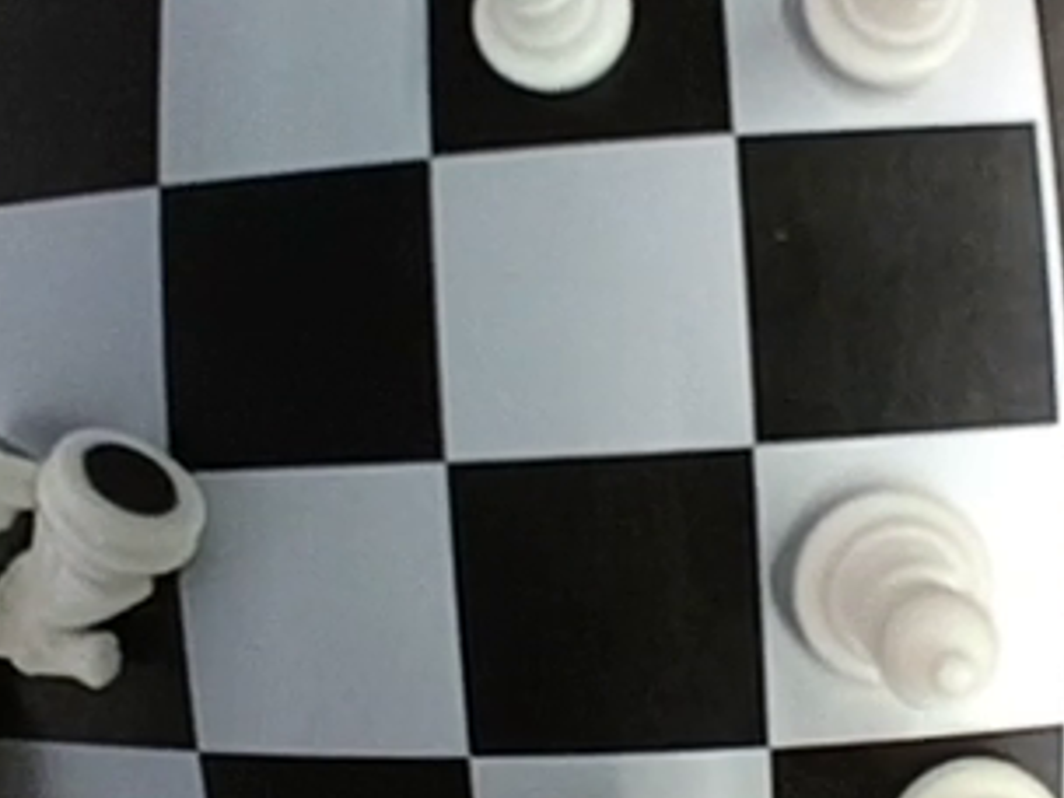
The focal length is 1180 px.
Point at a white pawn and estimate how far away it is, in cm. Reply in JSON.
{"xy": [551, 19], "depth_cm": 11.0}
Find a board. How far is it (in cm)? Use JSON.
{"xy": [131, 134], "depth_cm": 12.3}
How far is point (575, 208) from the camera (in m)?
0.119
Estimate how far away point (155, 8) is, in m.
0.123
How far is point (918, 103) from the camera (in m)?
0.118
